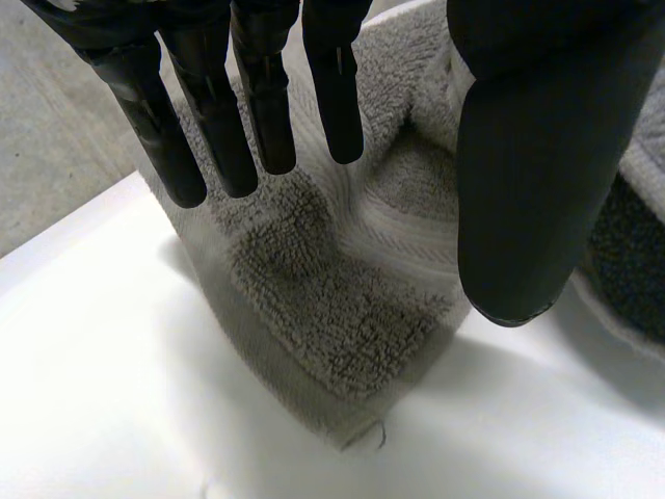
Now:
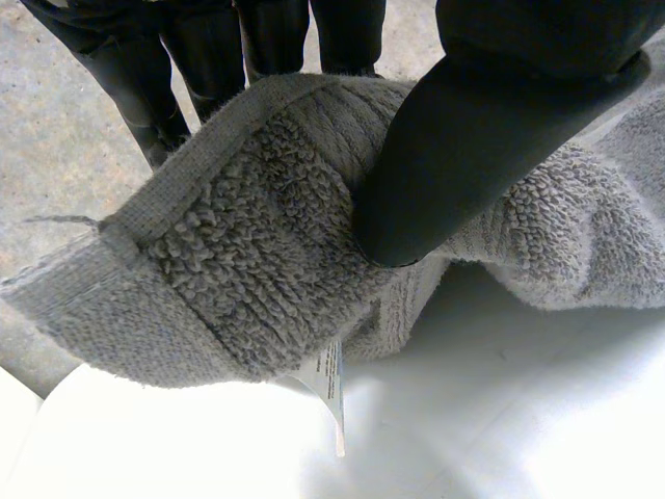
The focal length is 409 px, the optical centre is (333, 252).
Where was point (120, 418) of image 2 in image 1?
out of view
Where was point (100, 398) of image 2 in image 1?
out of view
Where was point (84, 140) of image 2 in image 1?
out of view
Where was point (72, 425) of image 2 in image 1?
out of view
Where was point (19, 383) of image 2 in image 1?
out of view
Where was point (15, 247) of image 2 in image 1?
out of view
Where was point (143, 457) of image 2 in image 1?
out of view
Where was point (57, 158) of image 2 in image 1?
out of view
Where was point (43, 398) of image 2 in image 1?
out of view
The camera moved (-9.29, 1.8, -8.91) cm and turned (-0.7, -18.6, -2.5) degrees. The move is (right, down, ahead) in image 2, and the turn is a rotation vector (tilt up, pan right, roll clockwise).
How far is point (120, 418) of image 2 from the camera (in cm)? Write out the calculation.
Match in image 1: out of view, so can't triangulate
Estimated depth: about 42.0 cm
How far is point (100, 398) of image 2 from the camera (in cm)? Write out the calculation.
Match in image 1: out of view, so can't triangulate
Estimated depth: about 48.4 cm
